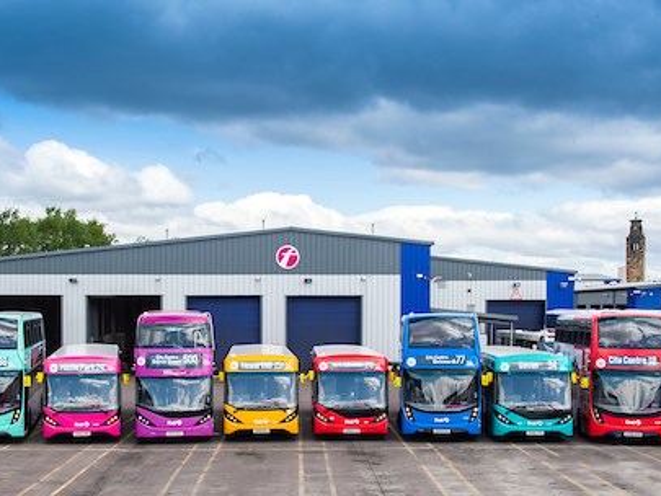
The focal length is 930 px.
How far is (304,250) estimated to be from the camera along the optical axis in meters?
46.4

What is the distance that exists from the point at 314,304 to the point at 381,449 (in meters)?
21.3

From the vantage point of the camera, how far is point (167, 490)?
64.4 ft

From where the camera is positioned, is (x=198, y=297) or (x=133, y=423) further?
(x=198, y=297)

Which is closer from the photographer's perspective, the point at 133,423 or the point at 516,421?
the point at 516,421

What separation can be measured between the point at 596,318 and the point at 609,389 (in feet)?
6.86

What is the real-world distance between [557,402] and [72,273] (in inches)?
1056

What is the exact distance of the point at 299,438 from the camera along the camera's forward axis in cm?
2806

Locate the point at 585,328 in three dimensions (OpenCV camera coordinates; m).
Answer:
(7.88, 2.50, 29.07)

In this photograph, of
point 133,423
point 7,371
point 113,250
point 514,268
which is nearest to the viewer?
point 7,371

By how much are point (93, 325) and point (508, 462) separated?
32.0m

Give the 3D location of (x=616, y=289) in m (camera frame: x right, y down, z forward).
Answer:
(19.82, 2.89, 65.19)

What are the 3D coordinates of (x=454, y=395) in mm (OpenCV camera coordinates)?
(3611, 4305, 27233)

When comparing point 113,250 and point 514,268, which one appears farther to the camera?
point 514,268

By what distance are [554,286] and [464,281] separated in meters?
5.23

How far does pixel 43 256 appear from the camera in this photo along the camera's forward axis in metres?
45.0

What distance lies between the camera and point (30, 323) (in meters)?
29.4

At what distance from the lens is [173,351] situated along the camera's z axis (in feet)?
87.9

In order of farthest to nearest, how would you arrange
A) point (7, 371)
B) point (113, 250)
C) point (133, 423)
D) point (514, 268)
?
point (514, 268), point (113, 250), point (133, 423), point (7, 371)

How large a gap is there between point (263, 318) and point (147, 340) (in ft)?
58.7

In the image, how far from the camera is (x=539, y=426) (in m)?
27.0

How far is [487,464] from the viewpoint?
23.3 metres

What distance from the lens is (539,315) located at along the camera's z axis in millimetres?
55451
